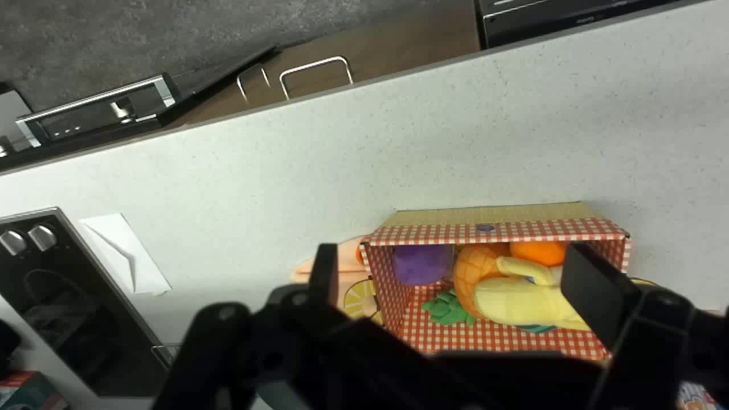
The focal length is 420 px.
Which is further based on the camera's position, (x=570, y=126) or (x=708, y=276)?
(x=708, y=276)

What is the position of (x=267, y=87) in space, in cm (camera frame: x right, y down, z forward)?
(-17.9, -21.5, 76.1)

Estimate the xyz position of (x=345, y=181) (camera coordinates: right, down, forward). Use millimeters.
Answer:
(-26, -31, 548)

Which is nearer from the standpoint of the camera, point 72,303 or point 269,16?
point 72,303

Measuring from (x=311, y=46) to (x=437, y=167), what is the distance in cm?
67.9

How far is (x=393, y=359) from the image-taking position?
8.6 cm

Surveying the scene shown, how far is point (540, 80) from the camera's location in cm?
42.9

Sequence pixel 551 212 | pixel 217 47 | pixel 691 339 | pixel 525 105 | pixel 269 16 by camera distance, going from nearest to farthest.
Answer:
pixel 691 339 < pixel 525 105 < pixel 551 212 < pixel 269 16 < pixel 217 47

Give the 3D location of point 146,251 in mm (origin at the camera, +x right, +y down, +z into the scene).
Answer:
(-369, 77, 703)

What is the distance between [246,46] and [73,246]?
0.910 metres

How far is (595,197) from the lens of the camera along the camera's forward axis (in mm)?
488

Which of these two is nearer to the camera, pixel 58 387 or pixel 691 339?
pixel 691 339

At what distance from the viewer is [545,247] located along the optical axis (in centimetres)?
44.2

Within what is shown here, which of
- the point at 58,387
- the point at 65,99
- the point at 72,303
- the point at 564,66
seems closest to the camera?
the point at 564,66

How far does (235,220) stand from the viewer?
625 millimetres

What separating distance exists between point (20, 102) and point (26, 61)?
0.683 ft

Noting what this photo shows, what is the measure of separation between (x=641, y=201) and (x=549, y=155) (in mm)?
120

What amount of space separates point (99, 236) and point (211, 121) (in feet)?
1.092

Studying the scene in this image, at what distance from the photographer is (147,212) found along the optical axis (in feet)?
2.145

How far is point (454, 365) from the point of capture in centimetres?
9.2

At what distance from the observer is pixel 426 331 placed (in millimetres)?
557

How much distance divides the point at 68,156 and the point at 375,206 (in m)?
0.478

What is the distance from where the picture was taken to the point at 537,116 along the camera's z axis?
450 mm
